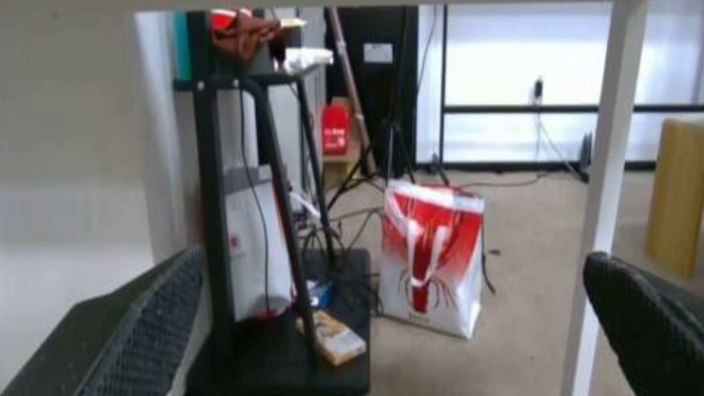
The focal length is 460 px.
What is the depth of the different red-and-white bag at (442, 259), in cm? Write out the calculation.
True span ≈ 30.3 cm
Edges: (380, 257), (483, 261)
Span in the image = √((483 - 380)² + (261 - 257)²) = 103 px
Distance from the camera = focal length × true span / span in the image = 460 × 30.3 / 103 = 135.3 cm
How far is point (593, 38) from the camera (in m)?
2.800
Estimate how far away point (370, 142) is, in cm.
287.9
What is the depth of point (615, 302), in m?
0.109
